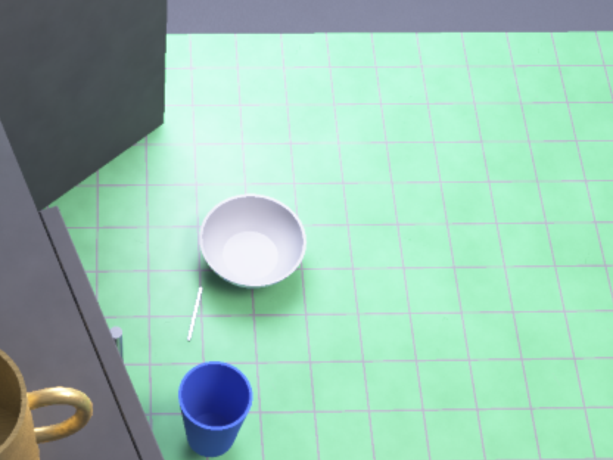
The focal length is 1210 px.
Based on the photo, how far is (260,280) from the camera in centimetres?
135.1

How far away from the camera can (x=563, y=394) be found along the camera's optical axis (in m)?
1.331

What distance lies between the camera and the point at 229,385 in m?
1.214

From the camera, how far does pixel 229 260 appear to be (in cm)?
136.5

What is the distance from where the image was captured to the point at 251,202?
4.516ft

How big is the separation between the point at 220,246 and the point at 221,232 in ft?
0.057

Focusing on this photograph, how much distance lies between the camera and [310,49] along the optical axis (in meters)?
1.542

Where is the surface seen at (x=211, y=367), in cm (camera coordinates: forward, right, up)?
(119.3, -9.4, -13.6)

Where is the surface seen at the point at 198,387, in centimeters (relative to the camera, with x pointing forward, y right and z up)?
(121.3, -10.8, -15.8)

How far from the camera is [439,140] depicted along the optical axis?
149.0 centimetres

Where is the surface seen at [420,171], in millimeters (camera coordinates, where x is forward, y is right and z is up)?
(1463, 134, 69)

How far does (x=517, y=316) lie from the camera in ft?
4.511

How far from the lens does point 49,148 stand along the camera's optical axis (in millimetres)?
1292
